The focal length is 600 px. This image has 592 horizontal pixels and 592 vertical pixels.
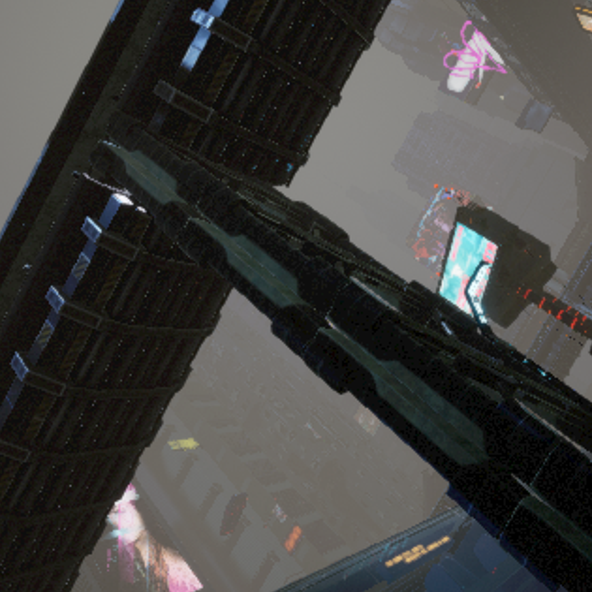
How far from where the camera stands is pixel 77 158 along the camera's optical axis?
11088 mm

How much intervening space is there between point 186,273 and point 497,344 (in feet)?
19.3

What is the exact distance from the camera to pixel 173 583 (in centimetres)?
6091

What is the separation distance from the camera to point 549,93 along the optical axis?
4395 cm

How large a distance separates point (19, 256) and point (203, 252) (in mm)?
4278

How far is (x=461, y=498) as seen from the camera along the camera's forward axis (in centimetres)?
615

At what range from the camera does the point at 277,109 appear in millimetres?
10595

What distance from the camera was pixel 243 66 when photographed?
32.2 feet

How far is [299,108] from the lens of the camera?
35.5ft

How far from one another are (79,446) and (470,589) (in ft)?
24.0

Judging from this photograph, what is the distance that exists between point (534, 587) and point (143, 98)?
11072mm

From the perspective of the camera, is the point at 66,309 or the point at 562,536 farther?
the point at 66,309

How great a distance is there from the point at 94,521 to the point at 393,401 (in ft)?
30.1

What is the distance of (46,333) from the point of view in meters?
11.3

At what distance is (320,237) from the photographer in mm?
10037

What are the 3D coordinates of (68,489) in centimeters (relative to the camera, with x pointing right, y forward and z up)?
(-410, 1290, -349)

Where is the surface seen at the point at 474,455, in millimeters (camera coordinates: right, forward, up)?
(1849, 6168, -1591)

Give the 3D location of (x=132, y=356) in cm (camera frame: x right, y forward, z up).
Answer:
(-280, 1174, -96)

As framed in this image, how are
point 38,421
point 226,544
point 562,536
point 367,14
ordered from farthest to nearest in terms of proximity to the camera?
point 226,544, point 38,421, point 367,14, point 562,536

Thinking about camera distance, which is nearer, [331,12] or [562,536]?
[562,536]

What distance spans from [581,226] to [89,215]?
2183 inches

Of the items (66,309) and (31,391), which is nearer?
(66,309)

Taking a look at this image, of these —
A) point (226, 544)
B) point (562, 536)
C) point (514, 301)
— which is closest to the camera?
point (562, 536)
